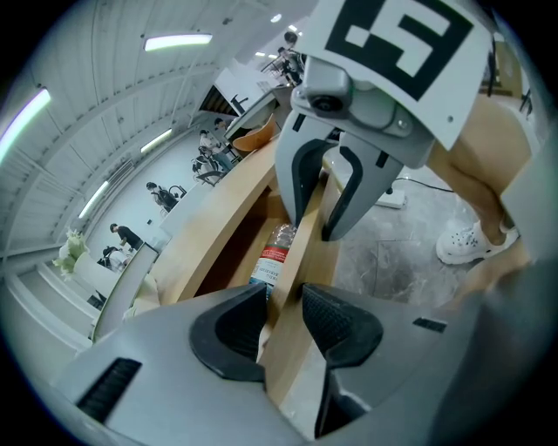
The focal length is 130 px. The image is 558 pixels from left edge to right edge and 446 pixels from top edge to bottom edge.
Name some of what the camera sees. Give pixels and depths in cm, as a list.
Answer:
- bottle [272, 257]: 13.7 cm

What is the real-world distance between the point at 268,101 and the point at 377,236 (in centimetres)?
119.1

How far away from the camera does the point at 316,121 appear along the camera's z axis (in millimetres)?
85

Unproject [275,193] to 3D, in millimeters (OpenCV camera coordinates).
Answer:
(-13, -53, 254)

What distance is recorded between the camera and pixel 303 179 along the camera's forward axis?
4.94 inches

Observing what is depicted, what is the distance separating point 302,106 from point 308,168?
2.33 inches

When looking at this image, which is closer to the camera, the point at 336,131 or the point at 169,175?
the point at 336,131

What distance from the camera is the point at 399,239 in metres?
0.403

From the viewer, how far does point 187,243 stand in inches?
8.96

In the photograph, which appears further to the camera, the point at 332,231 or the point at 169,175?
the point at 169,175

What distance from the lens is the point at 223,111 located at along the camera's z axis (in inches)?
152.93

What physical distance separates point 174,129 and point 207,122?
64.83 inches

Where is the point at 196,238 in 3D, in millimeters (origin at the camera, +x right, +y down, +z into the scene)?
(-151, 31, 207)

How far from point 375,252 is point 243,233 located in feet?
1.565

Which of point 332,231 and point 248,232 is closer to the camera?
point 332,231

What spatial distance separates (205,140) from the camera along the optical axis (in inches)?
117.12

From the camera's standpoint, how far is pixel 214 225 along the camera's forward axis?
0.612 feet

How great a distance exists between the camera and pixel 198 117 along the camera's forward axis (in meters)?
3.686
